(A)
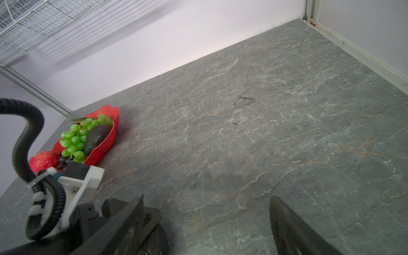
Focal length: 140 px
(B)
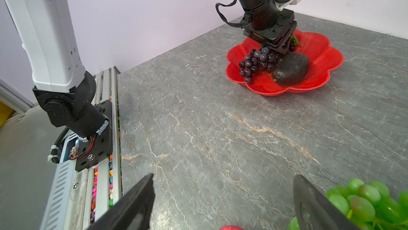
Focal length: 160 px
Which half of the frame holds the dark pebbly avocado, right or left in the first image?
left
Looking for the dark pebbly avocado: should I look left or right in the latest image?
right
